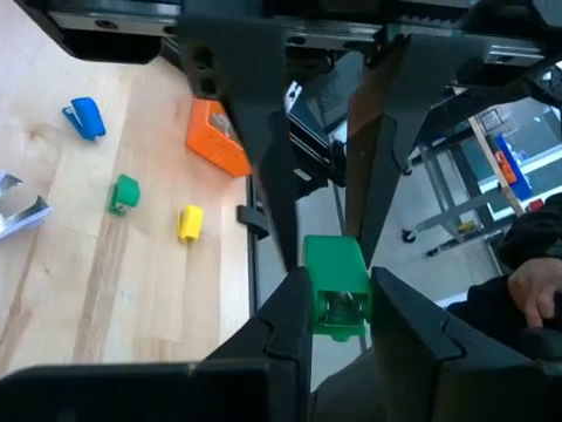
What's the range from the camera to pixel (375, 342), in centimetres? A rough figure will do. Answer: About 9 cm.
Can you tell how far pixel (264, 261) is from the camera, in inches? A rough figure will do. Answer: About 20 in.
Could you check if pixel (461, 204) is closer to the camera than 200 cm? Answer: No.
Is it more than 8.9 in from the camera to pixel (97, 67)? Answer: Yes.
